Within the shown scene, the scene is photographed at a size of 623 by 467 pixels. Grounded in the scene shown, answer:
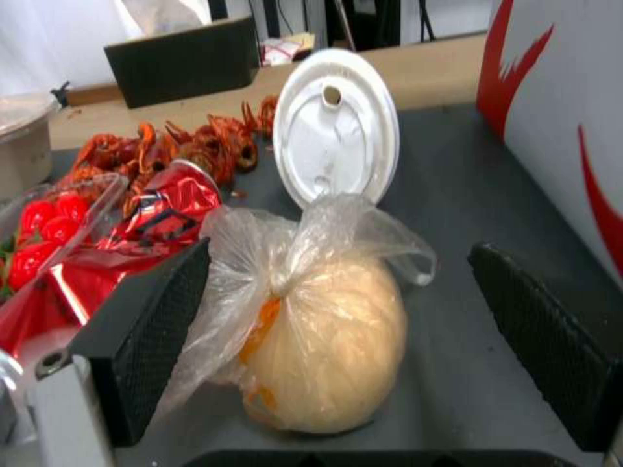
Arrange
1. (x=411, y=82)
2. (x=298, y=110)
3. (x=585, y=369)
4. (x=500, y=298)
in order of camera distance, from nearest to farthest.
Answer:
1. (x=585, y=369)
2. (x=500, y=298)
3. (x=298, y=110)
4. (x=411, y=82)

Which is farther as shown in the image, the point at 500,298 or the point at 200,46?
the point at 200,46

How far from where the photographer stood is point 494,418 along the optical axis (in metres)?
0.135

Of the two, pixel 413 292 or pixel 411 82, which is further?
pixel 411 82

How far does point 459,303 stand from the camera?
0.177 meters

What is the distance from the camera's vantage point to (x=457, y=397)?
144 millimetres

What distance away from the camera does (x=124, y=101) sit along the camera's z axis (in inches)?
23.33

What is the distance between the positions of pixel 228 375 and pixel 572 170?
8.05 inches

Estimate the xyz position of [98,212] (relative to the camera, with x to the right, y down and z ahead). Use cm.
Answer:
(-17.3, -1.3, 25.3)

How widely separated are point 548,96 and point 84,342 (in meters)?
0.246

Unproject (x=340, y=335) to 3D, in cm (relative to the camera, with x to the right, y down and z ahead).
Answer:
(1.1, 3.0, 12.4)

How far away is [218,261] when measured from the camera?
130 mm

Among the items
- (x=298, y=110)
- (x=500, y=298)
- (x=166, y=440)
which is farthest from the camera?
(x=298, y=110)

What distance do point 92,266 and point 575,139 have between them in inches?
10.45

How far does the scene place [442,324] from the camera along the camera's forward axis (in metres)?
0.170

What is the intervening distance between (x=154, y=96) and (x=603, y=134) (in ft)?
1.901

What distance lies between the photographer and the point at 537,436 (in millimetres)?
128

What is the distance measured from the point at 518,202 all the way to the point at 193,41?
480 millimetres

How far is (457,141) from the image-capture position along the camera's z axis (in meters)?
0.299

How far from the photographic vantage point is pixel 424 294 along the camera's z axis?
0.185 metres

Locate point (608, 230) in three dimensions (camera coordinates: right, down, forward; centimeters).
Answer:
(15.1, -0.2, 15.9)

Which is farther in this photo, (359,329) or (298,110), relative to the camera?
(298,110)

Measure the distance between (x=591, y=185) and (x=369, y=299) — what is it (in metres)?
0.136
